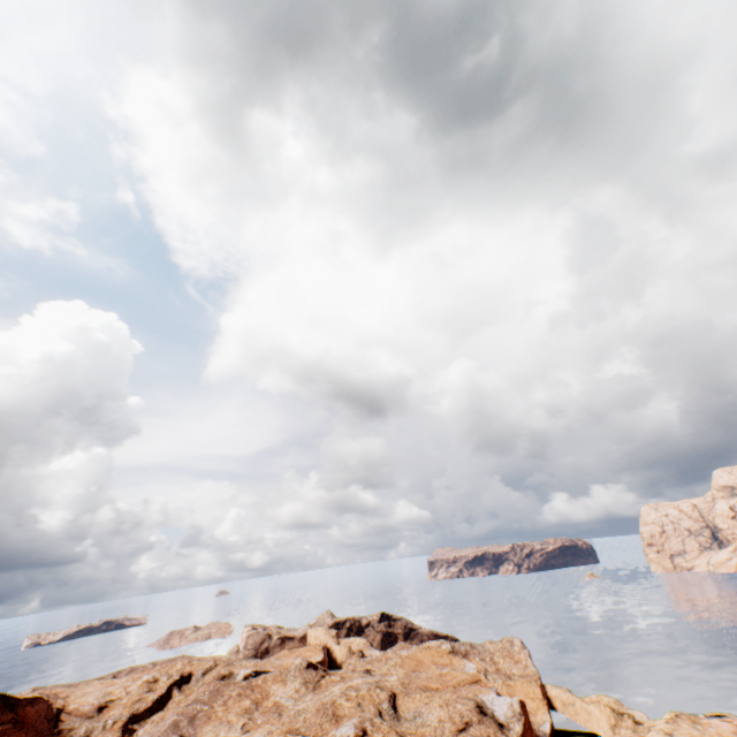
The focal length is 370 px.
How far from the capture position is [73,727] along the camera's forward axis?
147 feet

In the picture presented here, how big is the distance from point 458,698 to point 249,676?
32.0 metres

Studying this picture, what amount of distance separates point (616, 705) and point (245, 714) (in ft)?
157

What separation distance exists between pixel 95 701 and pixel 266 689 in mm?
25563

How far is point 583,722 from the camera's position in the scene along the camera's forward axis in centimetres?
4719

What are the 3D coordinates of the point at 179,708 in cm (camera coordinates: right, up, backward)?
(-2175, -3907, -4231)

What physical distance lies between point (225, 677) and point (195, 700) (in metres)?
10.4

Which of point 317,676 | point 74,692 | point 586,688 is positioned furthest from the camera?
point 586,688

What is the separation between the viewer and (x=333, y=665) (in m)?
72.4

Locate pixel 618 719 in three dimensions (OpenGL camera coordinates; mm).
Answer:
(30713, -42999, -45188)

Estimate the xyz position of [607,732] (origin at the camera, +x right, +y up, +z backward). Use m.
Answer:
(29.14, -44.45, -44.94)

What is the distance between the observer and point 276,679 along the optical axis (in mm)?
50781

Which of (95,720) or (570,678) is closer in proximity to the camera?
(95,720)

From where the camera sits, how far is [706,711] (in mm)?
51531

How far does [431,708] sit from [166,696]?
137ft

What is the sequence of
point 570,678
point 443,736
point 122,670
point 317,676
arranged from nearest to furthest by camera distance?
point 443,736
point 317,676
point 570,678
point 122,670

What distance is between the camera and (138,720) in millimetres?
47625

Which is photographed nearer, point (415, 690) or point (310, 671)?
point (415, 690)

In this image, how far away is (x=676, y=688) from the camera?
58938 millimetres

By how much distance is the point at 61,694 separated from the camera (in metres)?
55.1

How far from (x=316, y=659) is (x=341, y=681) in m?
19.7

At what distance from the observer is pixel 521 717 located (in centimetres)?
3231

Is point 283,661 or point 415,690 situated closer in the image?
point 415,690
